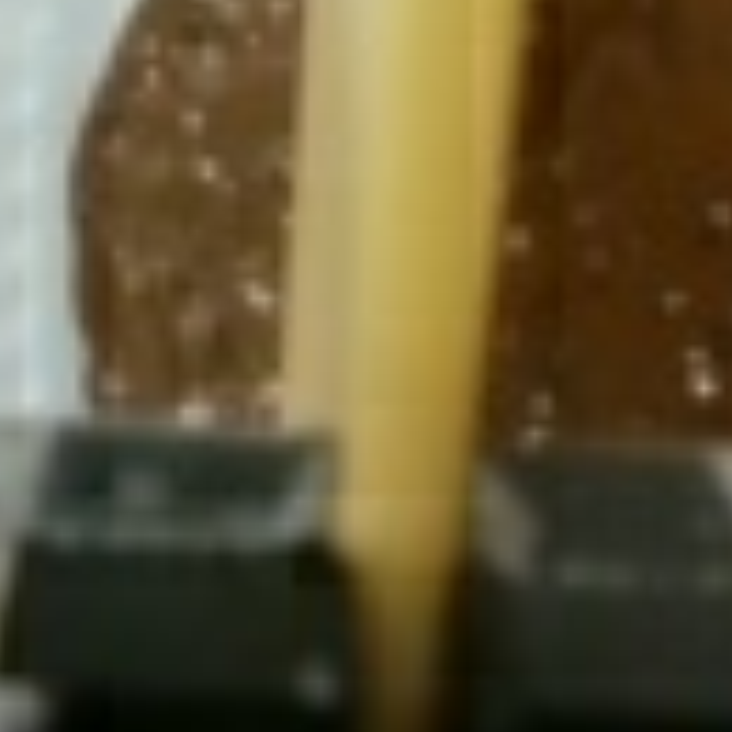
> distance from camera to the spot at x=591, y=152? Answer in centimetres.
11.5
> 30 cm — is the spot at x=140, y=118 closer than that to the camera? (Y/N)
Y
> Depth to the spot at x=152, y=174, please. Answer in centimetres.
13.5
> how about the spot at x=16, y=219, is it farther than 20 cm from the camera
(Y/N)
N
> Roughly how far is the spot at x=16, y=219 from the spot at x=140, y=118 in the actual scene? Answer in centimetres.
3.3
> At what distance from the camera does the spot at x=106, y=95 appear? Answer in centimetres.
13.5
